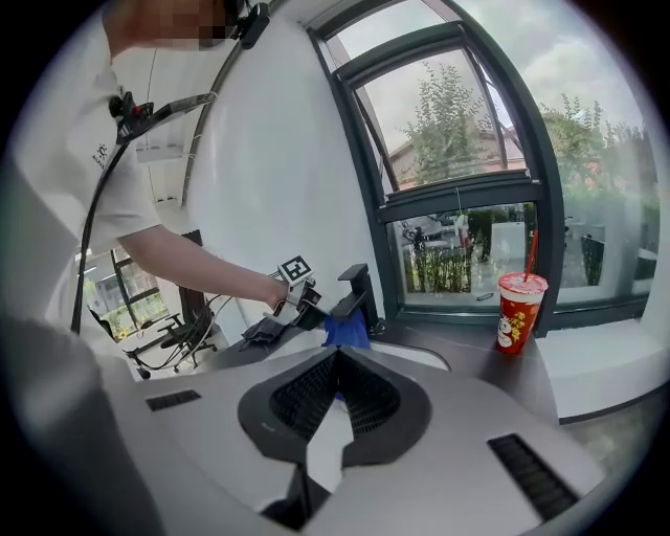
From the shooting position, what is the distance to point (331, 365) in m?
0.094

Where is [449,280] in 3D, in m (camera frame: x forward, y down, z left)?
(0.790, 0.066, -0.632)

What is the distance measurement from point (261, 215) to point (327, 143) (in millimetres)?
547

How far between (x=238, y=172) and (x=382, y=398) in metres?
1.310

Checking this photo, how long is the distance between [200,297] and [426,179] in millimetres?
2724

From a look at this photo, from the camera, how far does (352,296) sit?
37.4 centimetres

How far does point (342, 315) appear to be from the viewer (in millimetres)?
321

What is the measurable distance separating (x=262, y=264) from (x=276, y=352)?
720mm

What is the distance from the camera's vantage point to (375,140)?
688mm

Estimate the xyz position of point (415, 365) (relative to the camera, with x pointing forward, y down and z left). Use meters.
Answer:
(0.072, 0.053, -0.041)

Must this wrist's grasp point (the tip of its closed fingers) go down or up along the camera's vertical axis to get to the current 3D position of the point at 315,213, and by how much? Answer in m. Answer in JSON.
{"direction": "up", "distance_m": 0.286}

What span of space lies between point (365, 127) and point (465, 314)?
1.091 m

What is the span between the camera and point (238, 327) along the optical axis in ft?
5.232

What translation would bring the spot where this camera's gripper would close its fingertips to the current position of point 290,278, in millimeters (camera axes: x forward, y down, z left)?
(223, -30, 96)

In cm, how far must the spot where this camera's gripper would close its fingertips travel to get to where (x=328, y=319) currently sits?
26.0

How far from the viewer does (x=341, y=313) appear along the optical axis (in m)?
0.328

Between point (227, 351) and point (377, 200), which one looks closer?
point (227, 351)

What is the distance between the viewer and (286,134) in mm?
581

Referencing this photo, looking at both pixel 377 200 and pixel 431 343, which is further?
pixel 377 200

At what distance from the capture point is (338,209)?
0.624m

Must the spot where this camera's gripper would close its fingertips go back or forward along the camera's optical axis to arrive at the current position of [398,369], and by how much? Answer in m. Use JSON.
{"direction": "back", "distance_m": 0.035}

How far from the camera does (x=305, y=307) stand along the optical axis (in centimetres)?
34.5

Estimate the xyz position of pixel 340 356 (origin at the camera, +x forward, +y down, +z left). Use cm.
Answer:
(9.7, 5.9, -0.1)

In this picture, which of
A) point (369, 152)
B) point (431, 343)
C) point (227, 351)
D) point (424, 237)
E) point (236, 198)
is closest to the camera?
point (431, 343)

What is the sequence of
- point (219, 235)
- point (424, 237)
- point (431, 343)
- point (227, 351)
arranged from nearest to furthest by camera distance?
point (431, 343) → point (227, 351) → point (424, 237) → point (219, 235)

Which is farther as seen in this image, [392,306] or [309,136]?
[392,306]

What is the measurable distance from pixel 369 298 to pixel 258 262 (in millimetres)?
910
